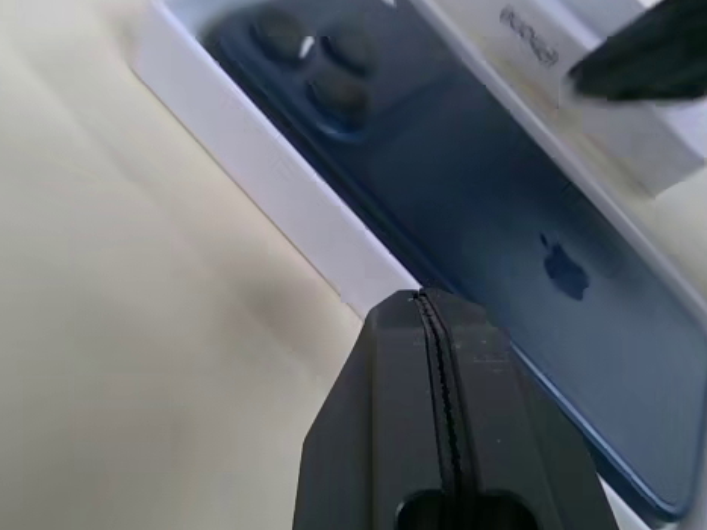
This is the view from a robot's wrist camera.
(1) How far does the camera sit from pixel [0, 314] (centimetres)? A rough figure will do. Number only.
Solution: 10
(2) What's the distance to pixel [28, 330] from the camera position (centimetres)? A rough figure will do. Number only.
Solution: 10
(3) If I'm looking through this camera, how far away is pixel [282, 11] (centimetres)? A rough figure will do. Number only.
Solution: 14
